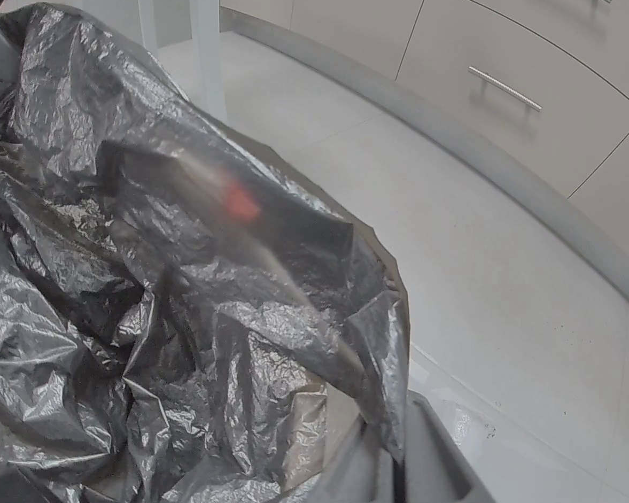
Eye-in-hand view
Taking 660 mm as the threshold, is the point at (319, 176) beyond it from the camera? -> no
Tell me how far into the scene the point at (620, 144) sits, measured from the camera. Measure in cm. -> 25.6 cm
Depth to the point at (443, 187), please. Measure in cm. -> 52.1 cm
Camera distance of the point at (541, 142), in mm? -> 375 mm
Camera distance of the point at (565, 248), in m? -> 0.462 m
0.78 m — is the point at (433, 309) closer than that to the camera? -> yes
